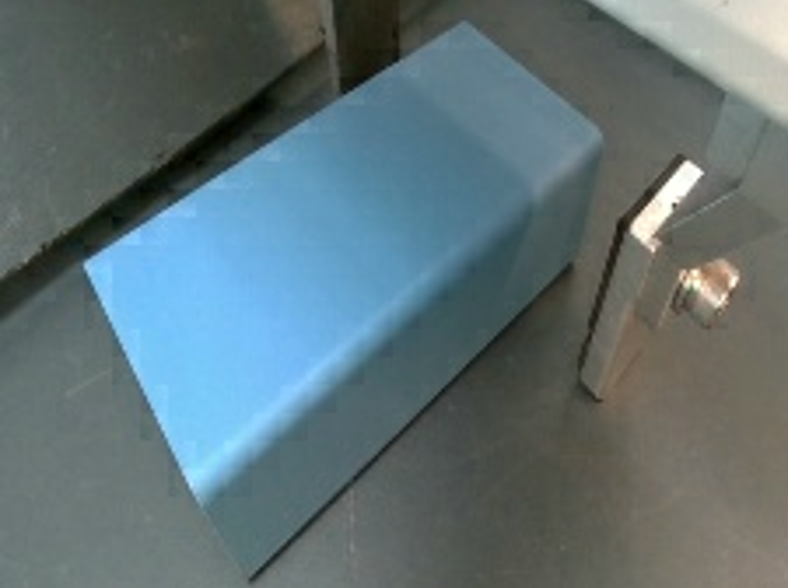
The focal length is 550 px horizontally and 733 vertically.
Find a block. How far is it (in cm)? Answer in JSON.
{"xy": [292, 316], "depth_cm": 9.9}
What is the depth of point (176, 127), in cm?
15.4
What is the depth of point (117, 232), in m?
0.150
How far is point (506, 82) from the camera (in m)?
0.132
